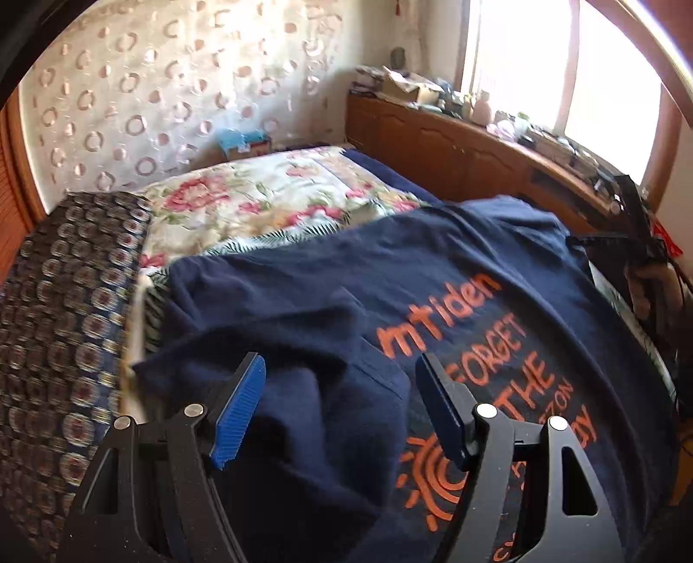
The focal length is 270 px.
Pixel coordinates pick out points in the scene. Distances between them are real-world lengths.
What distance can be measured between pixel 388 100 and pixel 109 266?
174.8 centimetres

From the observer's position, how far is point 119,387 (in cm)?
9.0

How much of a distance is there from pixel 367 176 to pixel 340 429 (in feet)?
3.248

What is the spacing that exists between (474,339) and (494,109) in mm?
1545

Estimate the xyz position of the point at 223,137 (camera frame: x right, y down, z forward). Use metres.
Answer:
(-0.715, -0.949, 1.338)

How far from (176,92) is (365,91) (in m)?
1.232

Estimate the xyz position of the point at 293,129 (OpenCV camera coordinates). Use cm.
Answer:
(-31.5, -110.1, 155.8)

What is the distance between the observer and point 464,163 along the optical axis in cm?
111.3

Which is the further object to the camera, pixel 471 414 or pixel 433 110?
pixel 433 110

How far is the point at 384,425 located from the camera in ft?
0.369

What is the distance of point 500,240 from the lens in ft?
0.794

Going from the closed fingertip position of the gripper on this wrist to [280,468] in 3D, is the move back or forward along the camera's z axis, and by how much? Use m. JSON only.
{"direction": "back", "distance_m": 0.035}

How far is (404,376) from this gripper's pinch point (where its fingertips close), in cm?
3.9

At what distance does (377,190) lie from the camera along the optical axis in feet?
2.863

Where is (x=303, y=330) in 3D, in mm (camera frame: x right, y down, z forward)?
(-20, 21, 144)

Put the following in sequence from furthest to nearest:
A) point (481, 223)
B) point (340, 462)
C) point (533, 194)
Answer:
1. point (533, 194)
2. point (481, 223)
3. point (340, 462)

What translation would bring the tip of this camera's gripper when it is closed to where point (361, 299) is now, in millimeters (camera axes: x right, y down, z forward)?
(15, -29, 51)

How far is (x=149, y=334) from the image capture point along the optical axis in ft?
0.490

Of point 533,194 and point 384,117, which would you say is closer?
point 533,194

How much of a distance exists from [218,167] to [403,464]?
46.59 inches

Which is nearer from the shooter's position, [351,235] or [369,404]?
[369,404]

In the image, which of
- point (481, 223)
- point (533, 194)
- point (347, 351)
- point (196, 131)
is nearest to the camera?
point (347, 351)

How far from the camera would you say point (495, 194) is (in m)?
1.039

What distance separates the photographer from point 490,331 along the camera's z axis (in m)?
0.170

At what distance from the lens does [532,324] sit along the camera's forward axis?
17.4 centimetres

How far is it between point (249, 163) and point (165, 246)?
599 mm

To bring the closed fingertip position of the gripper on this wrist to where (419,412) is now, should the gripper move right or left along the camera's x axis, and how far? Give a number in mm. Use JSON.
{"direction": "right", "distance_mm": 44}
